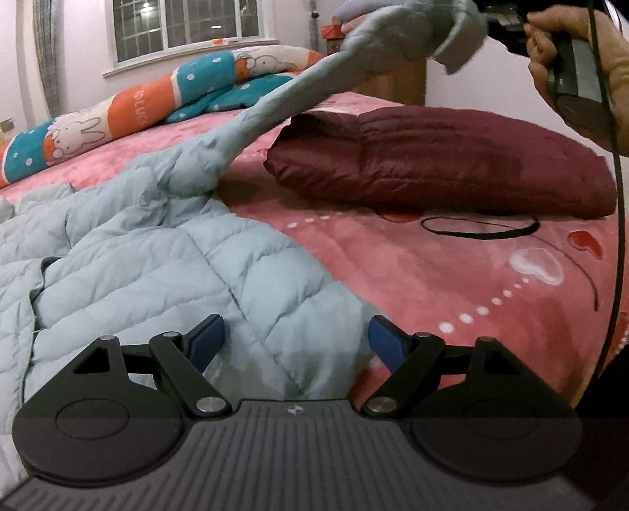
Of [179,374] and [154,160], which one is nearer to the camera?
[179,374]

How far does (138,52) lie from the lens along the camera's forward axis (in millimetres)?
1660

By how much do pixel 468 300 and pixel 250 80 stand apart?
3.056ft

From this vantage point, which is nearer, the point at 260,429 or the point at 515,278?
the point at 260,429

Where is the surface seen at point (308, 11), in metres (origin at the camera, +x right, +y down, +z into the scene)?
(0.068, -1.901, 1.735)

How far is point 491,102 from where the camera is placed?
3.450 feet

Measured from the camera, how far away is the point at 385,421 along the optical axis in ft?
0.171

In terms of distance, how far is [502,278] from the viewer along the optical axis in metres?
0.165

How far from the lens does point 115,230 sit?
0.211m

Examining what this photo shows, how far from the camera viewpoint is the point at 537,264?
0.170 metres

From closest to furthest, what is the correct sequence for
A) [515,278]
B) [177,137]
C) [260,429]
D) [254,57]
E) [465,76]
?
[260,429] → [515,278] → [177,137] → [254,57] → [465,76]

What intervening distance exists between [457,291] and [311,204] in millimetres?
159

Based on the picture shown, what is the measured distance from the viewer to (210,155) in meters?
0.262

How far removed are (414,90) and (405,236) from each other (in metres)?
1.676

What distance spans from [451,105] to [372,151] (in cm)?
148.0

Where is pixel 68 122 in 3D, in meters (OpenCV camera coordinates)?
(-0.775, -0.426, 0.664)

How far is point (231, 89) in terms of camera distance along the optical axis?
0.821m

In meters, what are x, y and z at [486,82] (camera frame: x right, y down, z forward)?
(0.924, -0.820, 1.019)

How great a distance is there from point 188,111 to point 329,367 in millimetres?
906

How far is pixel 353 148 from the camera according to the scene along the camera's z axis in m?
0.259

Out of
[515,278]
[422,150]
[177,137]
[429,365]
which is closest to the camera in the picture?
[429,365]

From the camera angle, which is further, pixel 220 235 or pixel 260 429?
pixel 220 235

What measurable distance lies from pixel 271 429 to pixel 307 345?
82mm
